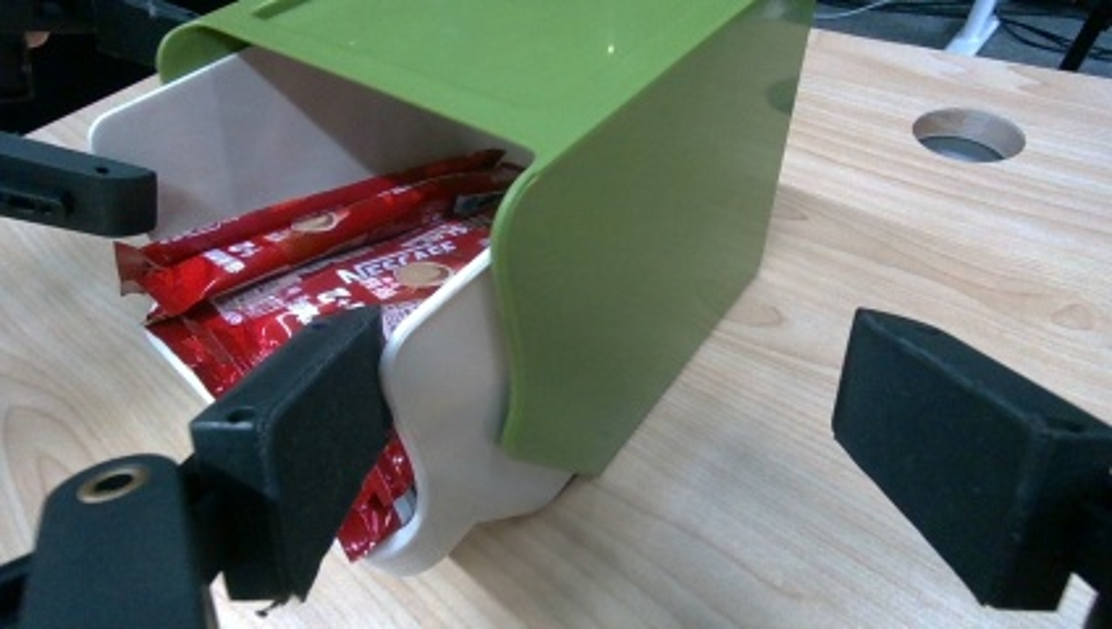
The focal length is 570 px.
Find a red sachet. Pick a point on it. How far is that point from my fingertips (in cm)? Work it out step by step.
Where the fingertips would meet: at (600, 347), depth ≈ 11.2 cm
Red sachet: at (229, 268), depth ≈ 16.7 cm
Ahead = object depth − fingertip depth = 16.7 − 11.2 = 5.5 cm
Right of the fingertips ≈ -10.4 cm
Down from the fingertips ≈ -2.0 cm
Distance = √(ahead² + right² + down²) = √(5.5² + (-10.4)² + (-2.0)²) = 11.9 cm
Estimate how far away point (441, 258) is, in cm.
18.0
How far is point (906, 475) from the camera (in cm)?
8.0
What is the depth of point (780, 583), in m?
0.168
